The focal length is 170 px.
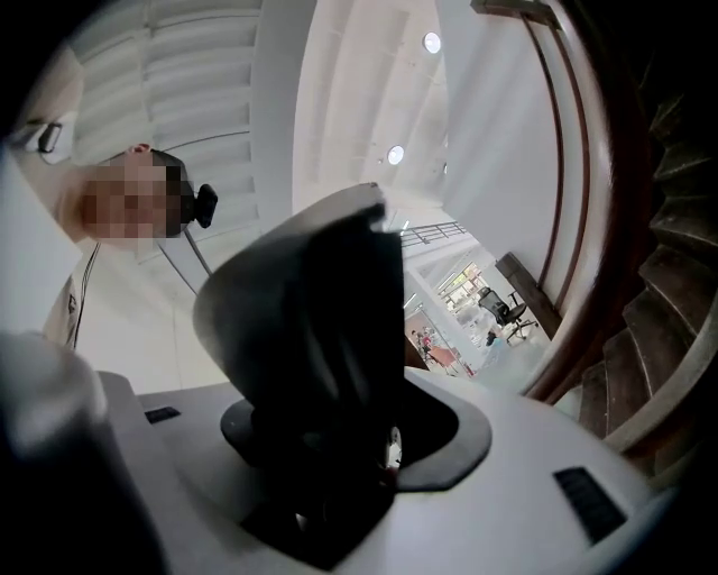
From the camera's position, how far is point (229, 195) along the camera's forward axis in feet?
3.188

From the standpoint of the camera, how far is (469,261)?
15.393 feet

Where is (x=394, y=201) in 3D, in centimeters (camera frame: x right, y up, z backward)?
(119.8, 278.4, -529.1)

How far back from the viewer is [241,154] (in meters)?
0.801

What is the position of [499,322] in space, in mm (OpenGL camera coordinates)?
(2710, -740, -2654)

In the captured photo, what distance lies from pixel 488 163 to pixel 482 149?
12.7 cm

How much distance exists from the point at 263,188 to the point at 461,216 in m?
1.729

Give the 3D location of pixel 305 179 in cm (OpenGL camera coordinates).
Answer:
(-125.1, 248.8, -352.6)

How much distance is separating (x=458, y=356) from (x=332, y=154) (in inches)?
213.90

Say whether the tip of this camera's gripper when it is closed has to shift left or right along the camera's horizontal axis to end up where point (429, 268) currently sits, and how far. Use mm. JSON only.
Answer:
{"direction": "right", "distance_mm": 1774}

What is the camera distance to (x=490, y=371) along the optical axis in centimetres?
227.7

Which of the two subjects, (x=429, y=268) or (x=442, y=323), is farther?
(x=429, y=268)

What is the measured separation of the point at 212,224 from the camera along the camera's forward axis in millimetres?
1044

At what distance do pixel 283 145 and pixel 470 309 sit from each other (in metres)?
4.449

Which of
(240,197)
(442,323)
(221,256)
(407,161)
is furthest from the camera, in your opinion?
(407,161)

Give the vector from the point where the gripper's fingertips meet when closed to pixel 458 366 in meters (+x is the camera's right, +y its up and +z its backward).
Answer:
(2.293, -1.838, -3.226)

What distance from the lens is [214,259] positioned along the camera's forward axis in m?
1.285

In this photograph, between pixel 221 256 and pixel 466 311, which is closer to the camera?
pixel 221 256

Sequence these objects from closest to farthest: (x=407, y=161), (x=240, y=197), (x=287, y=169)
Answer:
(x=287, y=169) < (x=240, y=197) < (x=407, y=161)

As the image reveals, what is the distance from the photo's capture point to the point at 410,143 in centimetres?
366.9

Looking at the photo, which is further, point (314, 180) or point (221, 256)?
point (314, 180)

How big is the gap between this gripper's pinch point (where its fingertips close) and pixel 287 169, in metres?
1.190

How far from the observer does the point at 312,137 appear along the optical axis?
2.814 meters

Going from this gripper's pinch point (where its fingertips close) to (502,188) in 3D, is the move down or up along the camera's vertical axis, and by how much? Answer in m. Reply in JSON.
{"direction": "up", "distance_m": 0.826}

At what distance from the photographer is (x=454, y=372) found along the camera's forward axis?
130.74 inches

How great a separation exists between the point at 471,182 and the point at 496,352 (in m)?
3.196

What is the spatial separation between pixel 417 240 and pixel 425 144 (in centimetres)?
284.9
